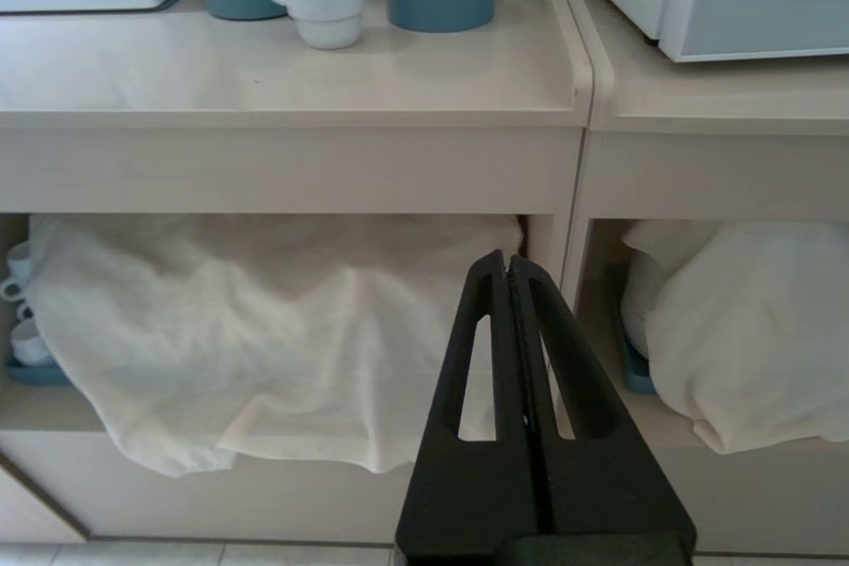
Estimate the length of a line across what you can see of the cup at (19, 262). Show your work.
Physical size: about 9.8 cm
Edges: (9, 302), (25, 241)
Size in the image = sqrt((25 - 9)^2 + (302 - 241)^2) = 63 px
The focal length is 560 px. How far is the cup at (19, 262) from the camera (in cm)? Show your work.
Distance = focal length * physical size / size in the image = 560 * 9.8 / 63 = 87.1 cm
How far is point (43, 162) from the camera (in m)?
0.483
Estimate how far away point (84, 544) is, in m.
1.078
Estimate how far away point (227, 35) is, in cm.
57.6
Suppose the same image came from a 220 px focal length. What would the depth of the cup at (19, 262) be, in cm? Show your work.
Distance = focal length * physical size / size in the image = 220 * 9.8 / 63 = 34.2 cm
